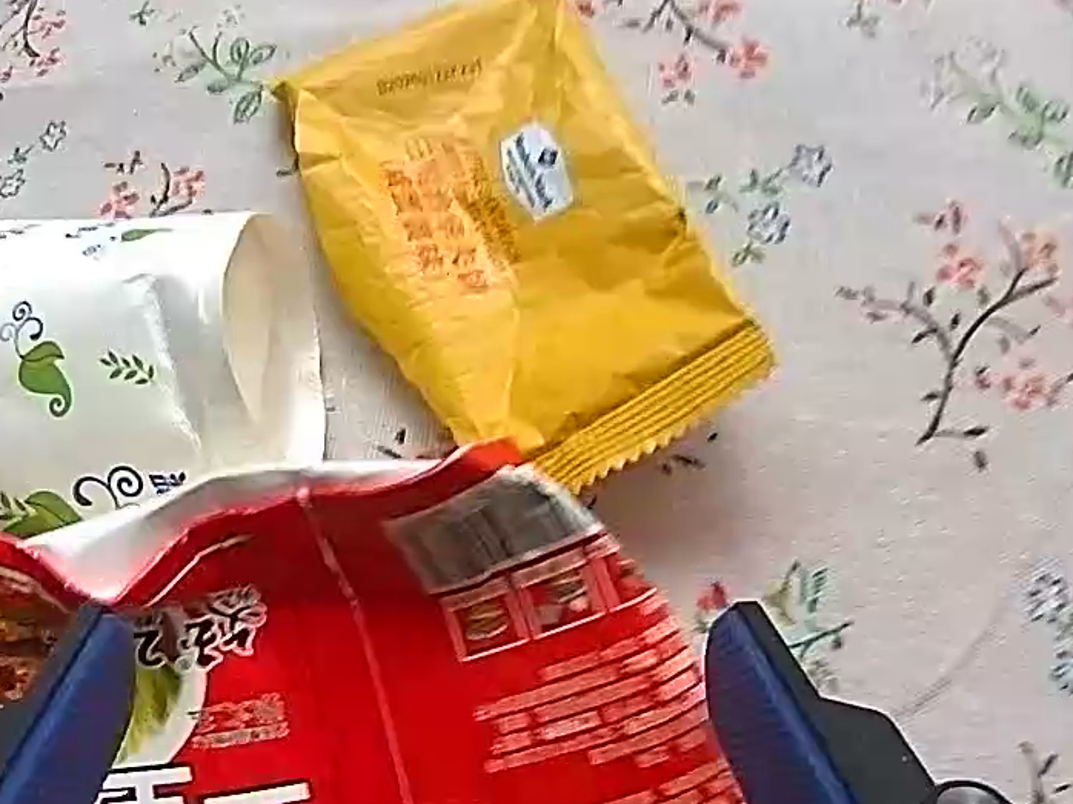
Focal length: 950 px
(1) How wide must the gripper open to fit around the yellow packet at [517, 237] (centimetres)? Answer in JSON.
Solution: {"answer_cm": 6.9}
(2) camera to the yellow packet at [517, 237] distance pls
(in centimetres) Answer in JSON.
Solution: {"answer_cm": 19.2}
